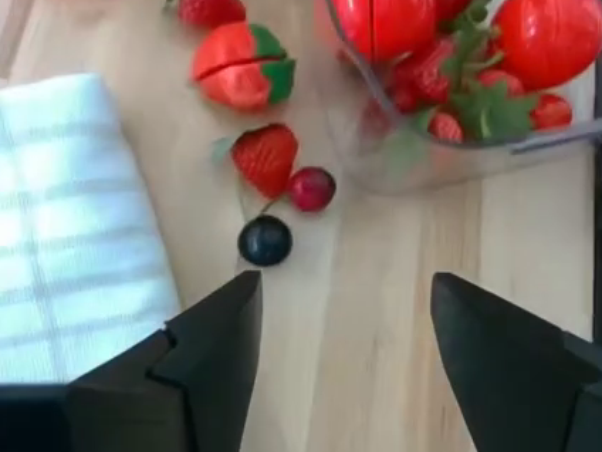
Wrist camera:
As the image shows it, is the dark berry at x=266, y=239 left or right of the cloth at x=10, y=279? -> right
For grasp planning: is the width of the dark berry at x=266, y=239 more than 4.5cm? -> no
